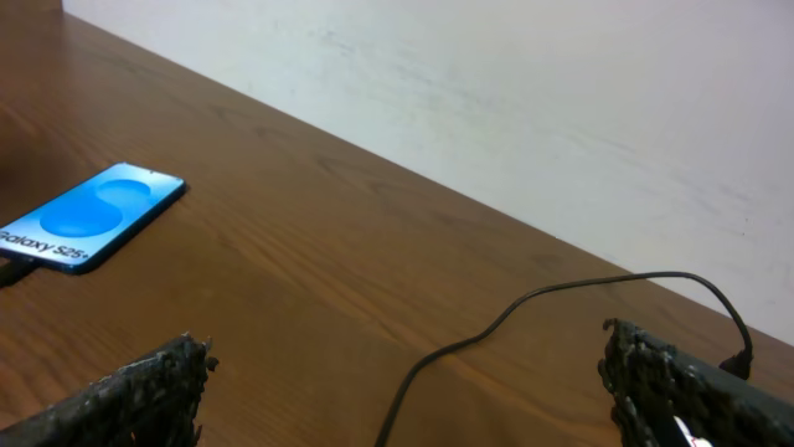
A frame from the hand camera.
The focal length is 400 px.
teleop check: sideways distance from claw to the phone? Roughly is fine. 26 centimetres to the left
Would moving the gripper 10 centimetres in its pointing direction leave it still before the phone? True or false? true
